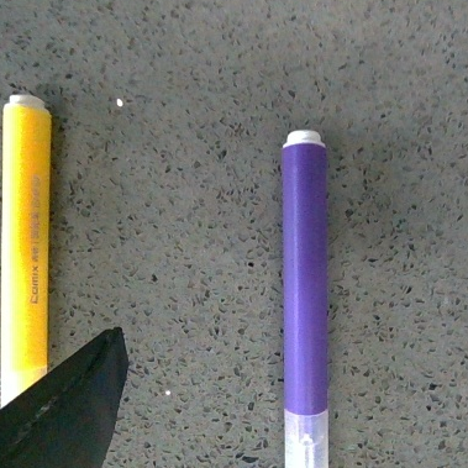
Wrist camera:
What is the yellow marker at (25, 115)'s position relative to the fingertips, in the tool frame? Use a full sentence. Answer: 9.5 cm left, 2.3 cm up and 9.3 cm forward to get there.
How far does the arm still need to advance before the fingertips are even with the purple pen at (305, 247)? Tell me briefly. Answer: Something like 7.0 cm.
